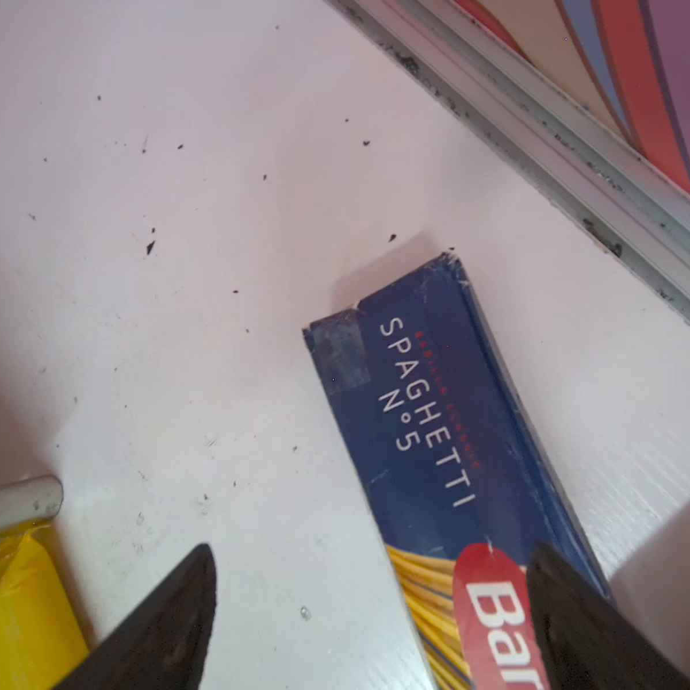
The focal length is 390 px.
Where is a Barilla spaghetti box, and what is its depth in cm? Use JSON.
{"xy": [465, 501], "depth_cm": 13.7}
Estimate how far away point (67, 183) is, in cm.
23.4
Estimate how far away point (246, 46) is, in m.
0.21
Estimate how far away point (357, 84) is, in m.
0.20
